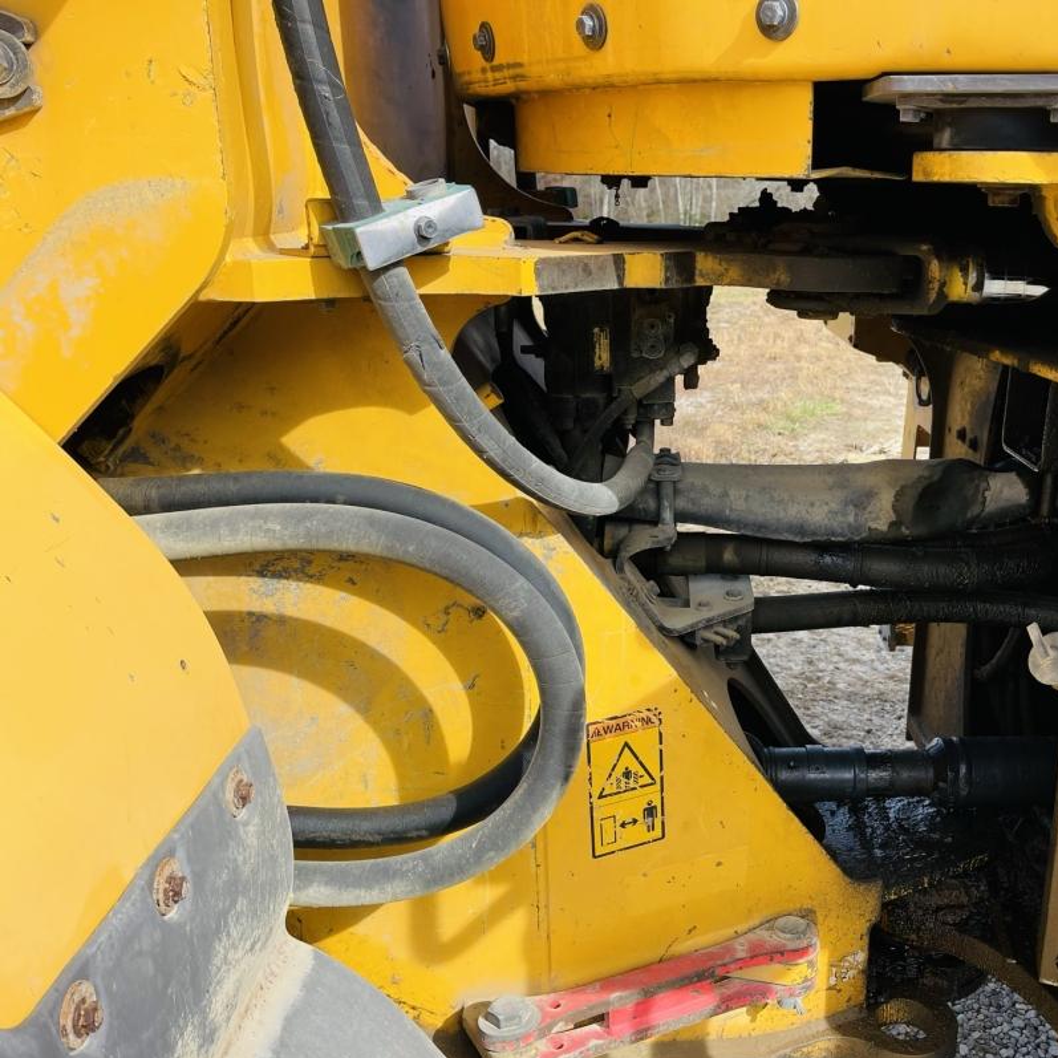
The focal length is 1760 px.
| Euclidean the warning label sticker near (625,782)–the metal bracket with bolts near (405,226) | 0.69m |
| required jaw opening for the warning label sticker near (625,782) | 0.08m |
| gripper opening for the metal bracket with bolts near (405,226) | 0.05m |
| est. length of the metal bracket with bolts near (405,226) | 0.14m |
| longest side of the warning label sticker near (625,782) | 0.15m |
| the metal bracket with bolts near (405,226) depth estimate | 1.56m |
